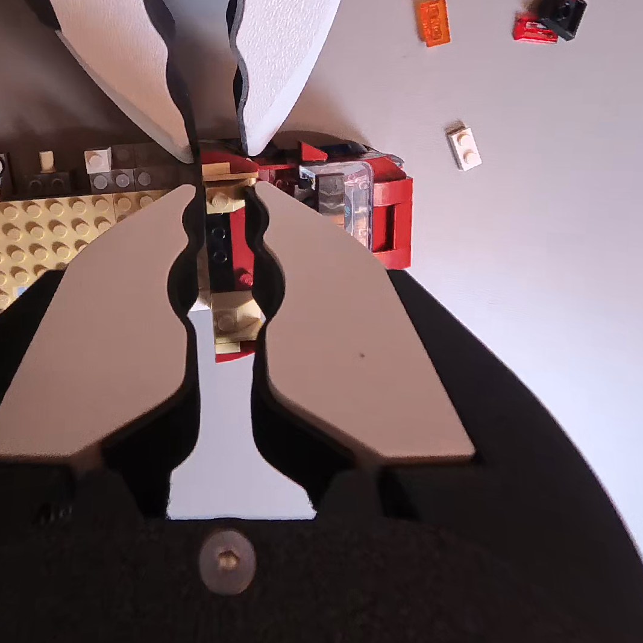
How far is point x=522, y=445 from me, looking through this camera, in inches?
approx. 3.0in
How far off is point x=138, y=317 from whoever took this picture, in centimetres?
approx. 8.1cm
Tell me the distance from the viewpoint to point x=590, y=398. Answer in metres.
approx. 0.277m
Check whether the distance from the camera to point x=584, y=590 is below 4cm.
nope
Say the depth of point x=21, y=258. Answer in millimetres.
approx. 157mm
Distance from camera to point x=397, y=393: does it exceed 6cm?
yep
